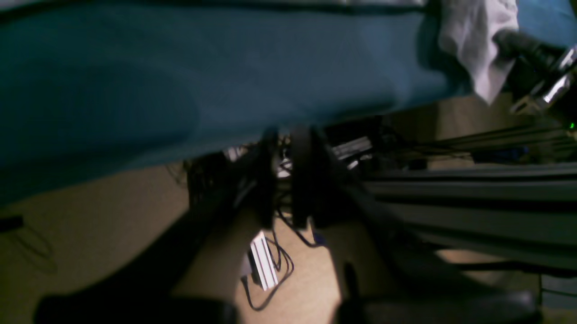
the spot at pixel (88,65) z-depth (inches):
5.5
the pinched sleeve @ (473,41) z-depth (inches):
11.3
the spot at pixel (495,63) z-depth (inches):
12.9
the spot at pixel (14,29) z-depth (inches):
5.0
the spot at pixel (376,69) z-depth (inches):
9.6
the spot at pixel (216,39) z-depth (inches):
6.8
